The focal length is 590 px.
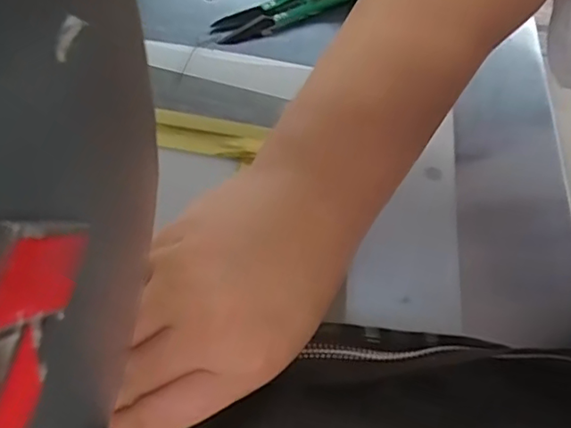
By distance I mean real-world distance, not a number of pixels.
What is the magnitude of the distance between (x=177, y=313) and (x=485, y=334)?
0.303 m

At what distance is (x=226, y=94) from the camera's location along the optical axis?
1.134 feet

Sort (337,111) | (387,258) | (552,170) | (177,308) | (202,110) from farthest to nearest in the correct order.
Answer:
(552,170)
(202,110)
(387,258)
(337,111)
(177,308)

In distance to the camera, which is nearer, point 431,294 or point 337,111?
point 337,111

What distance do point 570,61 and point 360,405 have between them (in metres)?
0.205

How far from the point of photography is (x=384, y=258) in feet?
0.987

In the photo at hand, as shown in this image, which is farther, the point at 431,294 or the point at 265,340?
the point at 431,294

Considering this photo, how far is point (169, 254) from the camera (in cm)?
21.5

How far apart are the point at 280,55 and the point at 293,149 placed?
141 mm

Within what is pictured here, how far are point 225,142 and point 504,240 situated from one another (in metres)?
0.222

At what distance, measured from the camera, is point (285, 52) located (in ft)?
1.217

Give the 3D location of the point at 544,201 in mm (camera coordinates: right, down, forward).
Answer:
(175, -9, 416)

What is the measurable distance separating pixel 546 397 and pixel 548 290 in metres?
0.175

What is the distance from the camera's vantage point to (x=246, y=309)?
0.211 metres

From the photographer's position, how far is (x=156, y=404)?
212 mm

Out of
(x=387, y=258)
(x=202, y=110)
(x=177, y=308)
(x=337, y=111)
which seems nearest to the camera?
(x=177, y=308)

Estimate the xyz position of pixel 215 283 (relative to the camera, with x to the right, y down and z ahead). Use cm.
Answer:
(-2.5, 2.5, 20.9)

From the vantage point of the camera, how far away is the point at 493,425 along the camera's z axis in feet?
0.870

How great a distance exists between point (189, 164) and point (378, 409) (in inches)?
6.04

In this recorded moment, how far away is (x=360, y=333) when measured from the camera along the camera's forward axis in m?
0.279

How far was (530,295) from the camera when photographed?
43.3 centimetres

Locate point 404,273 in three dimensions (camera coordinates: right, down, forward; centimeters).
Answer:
(5.9, 2.9, 30.2)

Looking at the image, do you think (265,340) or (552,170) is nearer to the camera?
(265,340)
